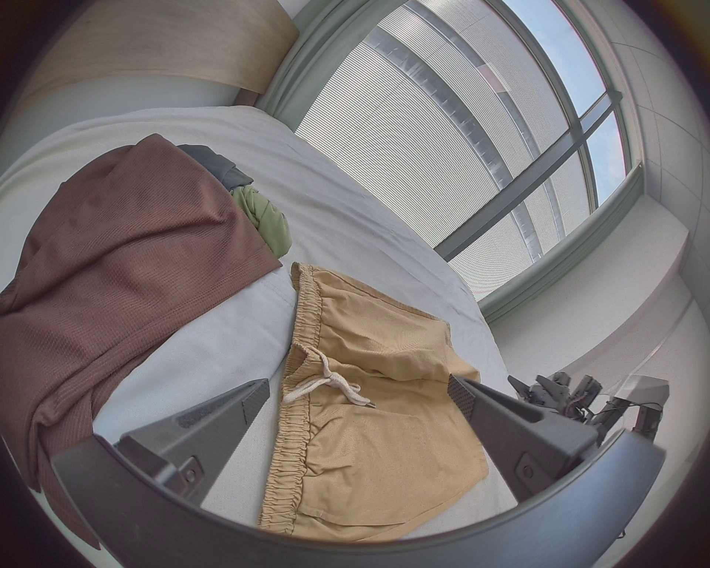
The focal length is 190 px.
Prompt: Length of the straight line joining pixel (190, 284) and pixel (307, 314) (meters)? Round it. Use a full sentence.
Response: The actual distance between pixel (190, 284) and pixel (307, 314) is close to 0.12 meters.

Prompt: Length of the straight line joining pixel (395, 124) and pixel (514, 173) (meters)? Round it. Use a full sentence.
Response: The actual distance between pixel (395, 124) and pixel (514, 173) is close to 0.98 meters.

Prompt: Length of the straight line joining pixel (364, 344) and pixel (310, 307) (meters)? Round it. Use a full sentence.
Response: The actual distance between pixel (364, 344) and pixel (310, 307) is close to 0.08 meters.

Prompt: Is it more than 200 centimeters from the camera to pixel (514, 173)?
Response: no

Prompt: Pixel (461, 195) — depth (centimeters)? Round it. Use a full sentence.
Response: Looking through the camera, pixel (461, 195) is about 121 centimeters away.

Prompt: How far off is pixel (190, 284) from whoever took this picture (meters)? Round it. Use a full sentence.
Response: Pixel (190, 284) is at a depth of 0.13 meters.

